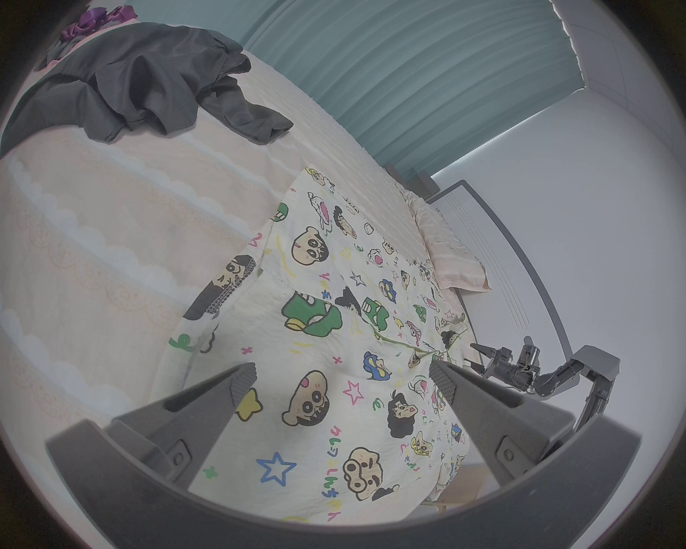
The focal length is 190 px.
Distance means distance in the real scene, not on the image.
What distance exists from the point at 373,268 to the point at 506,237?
1.095 m

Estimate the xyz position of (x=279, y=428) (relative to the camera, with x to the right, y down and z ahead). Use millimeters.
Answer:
(-43, 104, 99)

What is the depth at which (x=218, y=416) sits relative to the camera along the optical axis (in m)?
0.056

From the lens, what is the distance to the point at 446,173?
1.380m

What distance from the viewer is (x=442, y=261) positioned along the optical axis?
0.729 metres

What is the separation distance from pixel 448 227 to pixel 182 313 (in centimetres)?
130.6

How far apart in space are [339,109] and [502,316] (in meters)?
1.624

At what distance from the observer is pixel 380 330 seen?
238 mm

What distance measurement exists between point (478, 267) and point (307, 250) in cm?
98.8

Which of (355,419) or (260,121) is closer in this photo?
(355,419)

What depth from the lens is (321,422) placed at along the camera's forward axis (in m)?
0.122

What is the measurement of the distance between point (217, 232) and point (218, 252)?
1.9 cm

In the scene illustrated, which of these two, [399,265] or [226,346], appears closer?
[226,346]

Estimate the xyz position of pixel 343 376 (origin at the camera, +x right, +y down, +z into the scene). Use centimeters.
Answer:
(0.1, 9.5, 16.0)

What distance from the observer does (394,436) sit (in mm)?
156

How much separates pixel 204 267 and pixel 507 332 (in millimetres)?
1120

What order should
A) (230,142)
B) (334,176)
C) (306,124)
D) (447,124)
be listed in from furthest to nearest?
1. (447,124)
2. (306,124)
3. (334,176)
4. (230,142)

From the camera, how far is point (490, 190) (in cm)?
102.7

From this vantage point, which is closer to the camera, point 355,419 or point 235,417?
point 235,417

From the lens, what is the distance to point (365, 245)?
1.039 ft

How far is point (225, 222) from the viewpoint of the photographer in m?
0.138

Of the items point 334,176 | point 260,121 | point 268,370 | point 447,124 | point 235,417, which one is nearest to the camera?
point 235,417

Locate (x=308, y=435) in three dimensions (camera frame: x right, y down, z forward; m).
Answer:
(-0.025, 0.118, 0.109)
